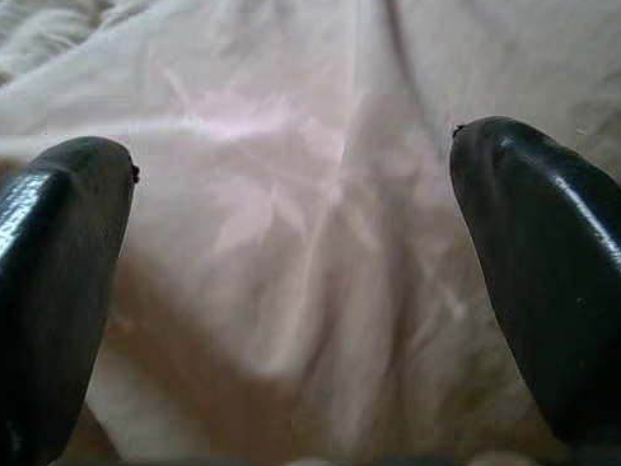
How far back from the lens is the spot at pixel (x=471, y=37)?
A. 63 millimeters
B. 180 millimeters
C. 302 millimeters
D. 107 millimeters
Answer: C
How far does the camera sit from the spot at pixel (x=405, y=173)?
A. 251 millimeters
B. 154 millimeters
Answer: A
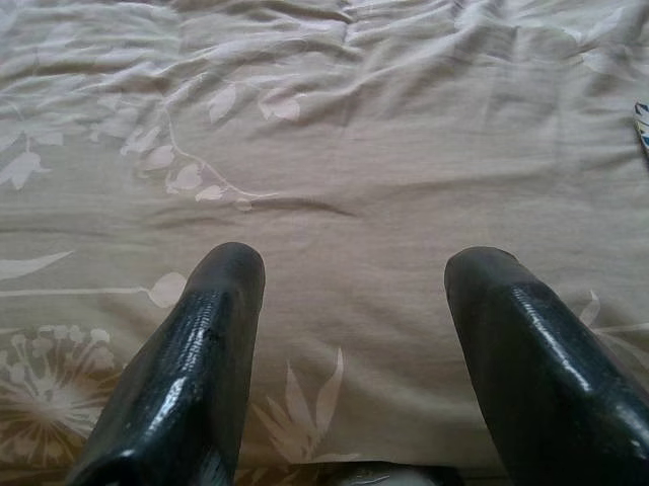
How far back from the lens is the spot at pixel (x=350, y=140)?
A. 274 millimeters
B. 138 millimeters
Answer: A
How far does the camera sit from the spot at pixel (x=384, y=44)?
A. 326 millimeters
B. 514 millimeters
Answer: A
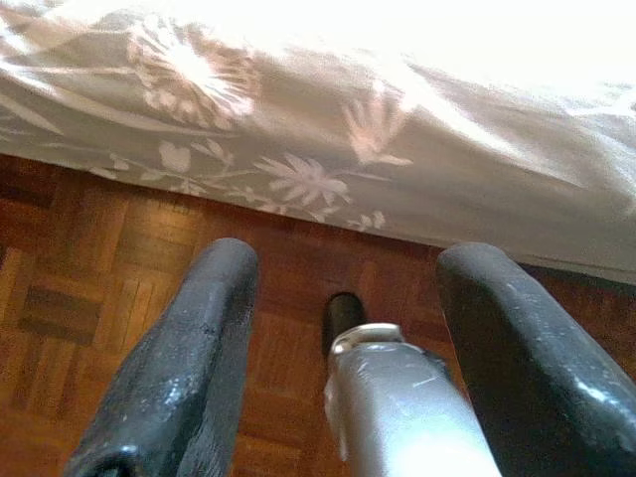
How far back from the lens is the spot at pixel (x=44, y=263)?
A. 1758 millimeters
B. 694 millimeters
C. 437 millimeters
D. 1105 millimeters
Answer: B
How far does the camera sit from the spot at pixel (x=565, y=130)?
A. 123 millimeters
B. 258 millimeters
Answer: B
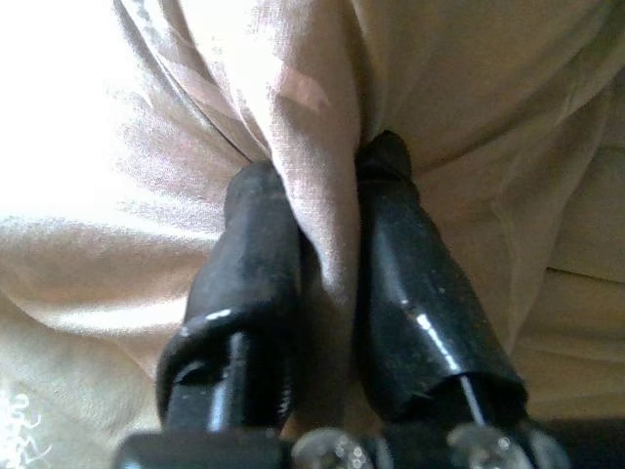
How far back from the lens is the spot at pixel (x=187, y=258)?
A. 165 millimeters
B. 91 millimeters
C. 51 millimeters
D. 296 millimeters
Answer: B
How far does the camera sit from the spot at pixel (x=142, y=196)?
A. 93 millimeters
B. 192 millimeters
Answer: A
